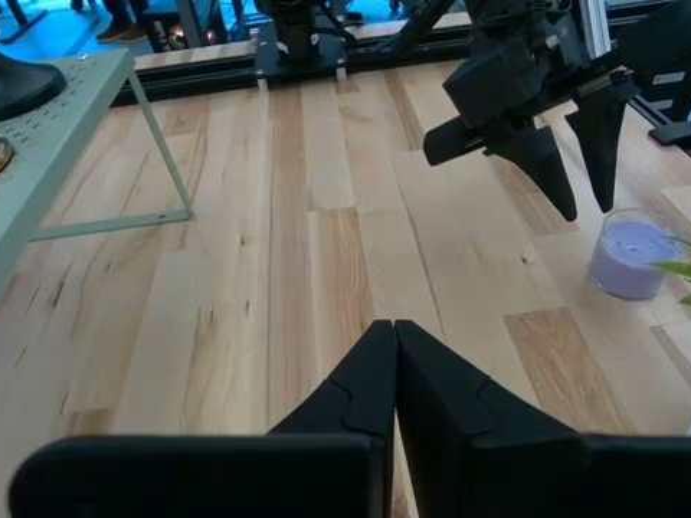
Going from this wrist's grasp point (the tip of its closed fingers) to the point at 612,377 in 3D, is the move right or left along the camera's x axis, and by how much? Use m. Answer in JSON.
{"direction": "right", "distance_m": 0.152}

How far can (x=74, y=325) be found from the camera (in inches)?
14.18

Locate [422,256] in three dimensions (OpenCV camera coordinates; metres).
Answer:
(0.062, -0.002, 0.375)

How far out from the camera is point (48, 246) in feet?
1.44

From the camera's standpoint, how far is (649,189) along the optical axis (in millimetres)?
406

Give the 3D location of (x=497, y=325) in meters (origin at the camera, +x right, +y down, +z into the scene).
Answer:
(0.105, 0.046, 0.318)

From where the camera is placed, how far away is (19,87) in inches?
11.12

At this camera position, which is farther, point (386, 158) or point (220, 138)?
point (220, 138)

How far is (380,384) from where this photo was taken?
7.2 cm

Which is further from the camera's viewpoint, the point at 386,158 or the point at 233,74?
the point at 233,74

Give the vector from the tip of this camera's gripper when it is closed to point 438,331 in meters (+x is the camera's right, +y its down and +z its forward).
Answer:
(0.052, 0.030, 0.210)

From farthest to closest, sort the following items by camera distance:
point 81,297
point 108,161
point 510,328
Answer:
1. point 108,161
2. point 81,297
3. point 510,328

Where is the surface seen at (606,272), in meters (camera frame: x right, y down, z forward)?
(0.182, 0.010, 0.320)

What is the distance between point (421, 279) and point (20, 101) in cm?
28.5

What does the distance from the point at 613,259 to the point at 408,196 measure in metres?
0.18

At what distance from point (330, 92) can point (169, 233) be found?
0.30 meters

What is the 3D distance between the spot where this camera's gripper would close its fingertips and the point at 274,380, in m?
0.21

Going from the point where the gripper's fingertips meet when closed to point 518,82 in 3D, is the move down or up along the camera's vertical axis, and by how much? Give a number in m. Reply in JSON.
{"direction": "up", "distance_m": 0.120}

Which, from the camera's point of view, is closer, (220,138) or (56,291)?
(56,291)

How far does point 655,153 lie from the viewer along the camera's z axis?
44.4 centimetres

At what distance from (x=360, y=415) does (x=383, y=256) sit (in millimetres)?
319

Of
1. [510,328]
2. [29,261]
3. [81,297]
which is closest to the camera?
[510,328]

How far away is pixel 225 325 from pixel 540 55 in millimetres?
274

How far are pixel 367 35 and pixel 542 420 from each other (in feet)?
2.51

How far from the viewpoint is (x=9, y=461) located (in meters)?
0.28

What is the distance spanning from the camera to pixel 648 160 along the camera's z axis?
1.430 feet

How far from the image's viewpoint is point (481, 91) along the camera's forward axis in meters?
0.27
